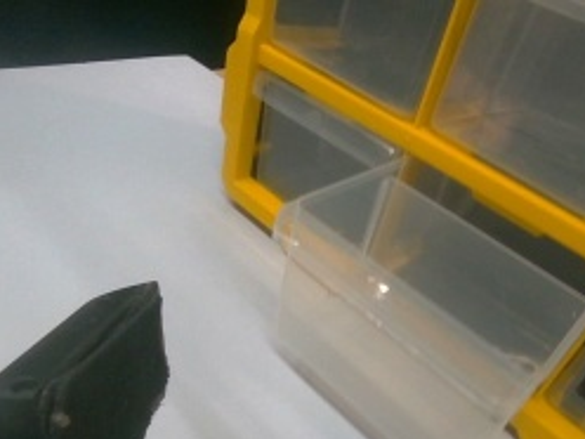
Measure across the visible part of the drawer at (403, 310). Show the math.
Physical span ≈ 11.5 cm
Opposite edges: (280, 212), (522, 405)
Span in pixels = √((522 - 280)² + (405 - 212)²) = 310 px
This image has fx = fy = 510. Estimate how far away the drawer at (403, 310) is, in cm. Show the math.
Distance from the camera = focal length · physical span / span in pixels = 510 · 11.5 / 310 = 18.9 cm
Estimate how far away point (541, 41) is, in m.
0.211
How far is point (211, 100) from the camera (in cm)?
52.0
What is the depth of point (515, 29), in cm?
21.7
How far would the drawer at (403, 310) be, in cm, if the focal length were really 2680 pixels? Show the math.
Distance from the camera = focal length · physical span / span in pixels = 2680 · 11.5 / 310 = 99.4 cm
